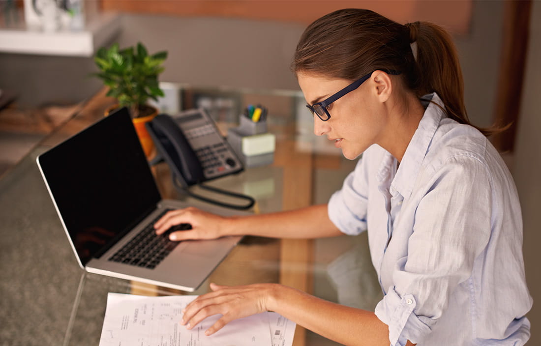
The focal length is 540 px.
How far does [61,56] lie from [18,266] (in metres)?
1.94

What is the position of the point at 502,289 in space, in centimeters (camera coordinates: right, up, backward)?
(40, -20, -93)

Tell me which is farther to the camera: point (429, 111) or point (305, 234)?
point (305, 234)

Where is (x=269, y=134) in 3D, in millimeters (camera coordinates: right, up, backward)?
(-4, 116, -1628)

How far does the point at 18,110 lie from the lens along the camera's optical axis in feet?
7.66

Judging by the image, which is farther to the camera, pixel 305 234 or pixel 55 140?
pixel 55 140

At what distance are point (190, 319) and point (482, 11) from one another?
2.22m

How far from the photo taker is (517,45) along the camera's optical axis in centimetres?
259

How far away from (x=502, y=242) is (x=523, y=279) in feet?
0.29

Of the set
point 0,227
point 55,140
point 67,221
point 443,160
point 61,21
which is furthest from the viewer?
point 61,21

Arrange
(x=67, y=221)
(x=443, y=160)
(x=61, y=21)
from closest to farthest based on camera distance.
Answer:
(x=443, y=160) → (x=67, y=221) → (x=61, y=21)

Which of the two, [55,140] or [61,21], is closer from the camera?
[55,140]

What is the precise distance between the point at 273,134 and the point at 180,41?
4.26 feet

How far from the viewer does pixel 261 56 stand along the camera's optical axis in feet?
9.15

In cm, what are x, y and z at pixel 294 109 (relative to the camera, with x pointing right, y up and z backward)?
(9, 23, -200)

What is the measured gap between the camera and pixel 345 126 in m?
0.98

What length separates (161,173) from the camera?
1552 millimetres

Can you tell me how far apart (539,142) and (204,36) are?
64.7 inches

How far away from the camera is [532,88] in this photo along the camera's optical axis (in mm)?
2246

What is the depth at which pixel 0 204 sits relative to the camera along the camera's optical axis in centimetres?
141

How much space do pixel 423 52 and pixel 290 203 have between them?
55 cm

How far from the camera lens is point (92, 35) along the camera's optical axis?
2.32 m

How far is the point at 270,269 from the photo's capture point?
1.13 m
